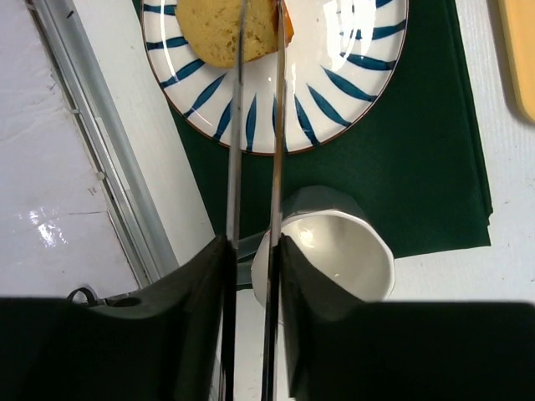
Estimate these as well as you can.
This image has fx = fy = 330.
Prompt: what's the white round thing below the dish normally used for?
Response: It's a cup, normally used for holding drinks.

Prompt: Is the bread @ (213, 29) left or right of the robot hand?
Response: left

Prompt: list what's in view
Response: A patterned plate with a bread-like piece of food, a white cup, a dark green cloth, a metal-edged panel at the left, part of a yellow-orange object at the right edge, and the gripper's jaws.

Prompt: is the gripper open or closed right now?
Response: Nearly closed, with a narrow gap.

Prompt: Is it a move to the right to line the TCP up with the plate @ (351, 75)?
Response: yes

